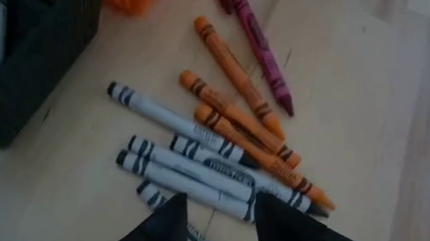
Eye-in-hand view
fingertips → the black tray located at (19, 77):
9.2 cm
